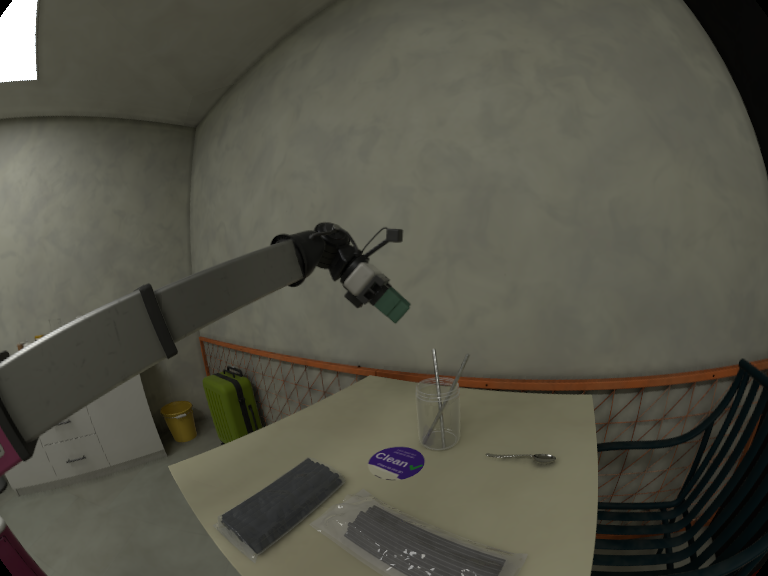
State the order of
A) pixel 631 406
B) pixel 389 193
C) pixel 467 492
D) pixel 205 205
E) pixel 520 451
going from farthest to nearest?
pixel 205 205 > pixel 389 193 > pixel 631 406 > pixel 520 451 > pixel 467 492

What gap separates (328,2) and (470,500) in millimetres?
2116

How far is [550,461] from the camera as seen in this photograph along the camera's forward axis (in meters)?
0.385

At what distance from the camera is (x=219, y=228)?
5.524 ft

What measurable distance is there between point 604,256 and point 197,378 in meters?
2.771

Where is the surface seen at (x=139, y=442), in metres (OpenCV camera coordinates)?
(-1.640, 1.036, 1.190)

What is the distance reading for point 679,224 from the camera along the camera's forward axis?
46.7 centimetres

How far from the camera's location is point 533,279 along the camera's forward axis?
0.738m

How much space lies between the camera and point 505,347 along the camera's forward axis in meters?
0.799

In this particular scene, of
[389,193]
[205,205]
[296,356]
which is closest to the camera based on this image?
[389,193]

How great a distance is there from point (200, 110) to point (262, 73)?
2.929 feet

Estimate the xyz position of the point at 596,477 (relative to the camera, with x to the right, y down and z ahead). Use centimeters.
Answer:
(35.7, 31.8, 30.4)

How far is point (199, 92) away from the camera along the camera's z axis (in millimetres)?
1514

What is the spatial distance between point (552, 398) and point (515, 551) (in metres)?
0.485

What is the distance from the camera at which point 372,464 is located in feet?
1.584

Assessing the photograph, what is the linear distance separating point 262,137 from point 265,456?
61.18 inches

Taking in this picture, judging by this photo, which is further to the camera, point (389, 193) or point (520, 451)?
point (389, 193)

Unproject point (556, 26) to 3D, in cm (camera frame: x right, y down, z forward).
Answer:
(58.8, -89.2, 53.6)

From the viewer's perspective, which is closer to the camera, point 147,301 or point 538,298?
point 147,301

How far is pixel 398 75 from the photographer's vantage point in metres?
0.883

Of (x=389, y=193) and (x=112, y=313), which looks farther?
(x=389, y=193)

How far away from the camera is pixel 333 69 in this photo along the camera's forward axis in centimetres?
104.7

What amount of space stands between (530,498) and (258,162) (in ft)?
5.774
